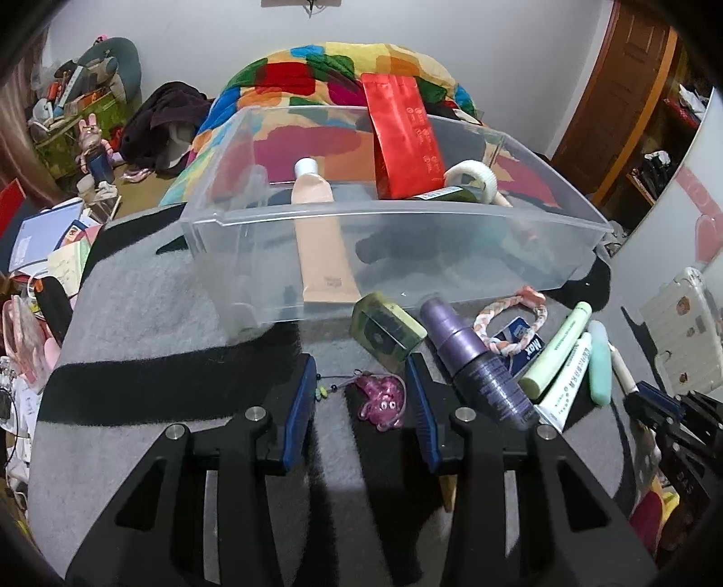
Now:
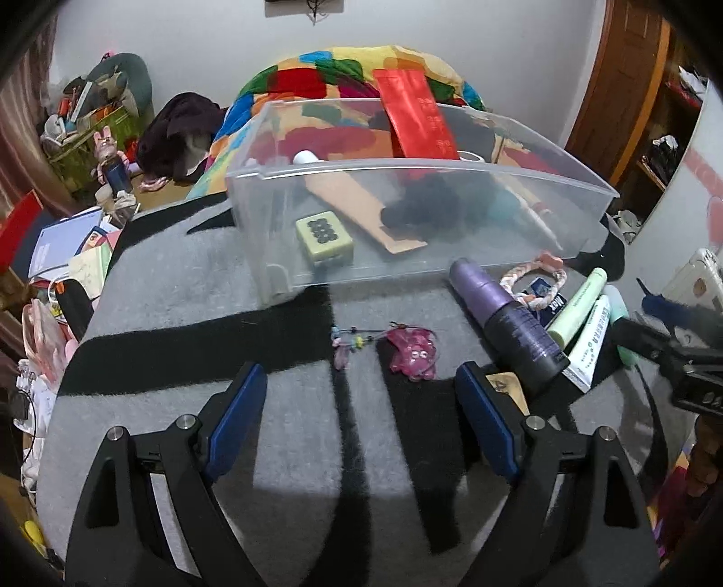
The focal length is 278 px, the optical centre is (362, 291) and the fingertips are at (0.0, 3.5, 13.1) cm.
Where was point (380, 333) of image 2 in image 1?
[349, 379]
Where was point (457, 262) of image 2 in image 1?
[430, 302]
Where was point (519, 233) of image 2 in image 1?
[502, 261]
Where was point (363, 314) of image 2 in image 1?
[333, 355]
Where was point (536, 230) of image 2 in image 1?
[520, 259]
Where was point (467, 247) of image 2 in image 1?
[443, 281]
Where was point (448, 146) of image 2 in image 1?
[434, 162]
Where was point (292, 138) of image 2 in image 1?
[274, 138]
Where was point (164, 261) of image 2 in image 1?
[133, 284]
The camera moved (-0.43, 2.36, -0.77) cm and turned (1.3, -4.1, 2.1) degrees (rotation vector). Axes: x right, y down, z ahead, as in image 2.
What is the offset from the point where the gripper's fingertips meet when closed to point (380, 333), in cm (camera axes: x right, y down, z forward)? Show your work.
Match in image 1: (349, 379)
Lens distortion: small
Without the rotation = (349, 379) rotated by (-1.3, 4.1, -2.1) degrees = (372, 386)
Shift in y = 386 − 333 = 53 px
Pixels from centre = 386 − 291 = 95 px
Depth = (focal length × move down − pixels from centre × move ahead) ÷ shift = (278 × 2.36 − 95 × (-0.77)) ÷ 53 = (656.08 − (-73.15)) ÷ 53 = 729.23 ÷ 53 = 13.8 cm
Right of the camera = (x − centre x) × depth ÷ focal length = (380 − 362) × 13.8 ÷ 278 = 0.9 cm
Down from the camera = (y − centre y) × depth ÷ focal length = (333 − 291) × 13.8 ÷ 278 = 2.1 cm
From the fingertips = (right, down, depth) − fingertips = (0.9, 2.1, 13.8) − (0.0, 3.5, 13.1) = (0.9, -1.4, 0.7) cm
Would closing now pinch that exact spot? maybe
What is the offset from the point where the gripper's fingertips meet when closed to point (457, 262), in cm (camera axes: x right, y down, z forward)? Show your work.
Match in image 1: (430, 302)
Lens distortion: small
Without the rotation = (430, 302) rotated by (-1.3, 4.1, -2.1) degrees = (452, 306)
Shift in y = 306 − 262 = 44 px
Pixels from centre = 306 − 291 = 15 px
Depth = (focal length × move down − pixels from centre × move ahead) ÷ shift = (278 × 2.36 − 15 × (-0.77)) ÷ 44 = (656.08 − (-11.55)) ÷ 44 = 667.63 ÷ 44 = 15.2 cm
Right of the camera ≈ 5.5 cm
Down from the camera ≈ -1.7 cm
From the fingertips = (right, down, depth) − fingertips = (5.5, -1.7, 15.2) − (0.0, 3.5, 13.1) = (5.5, -5.2, 2.1) cm
Would closing now pinch that exact spot? no
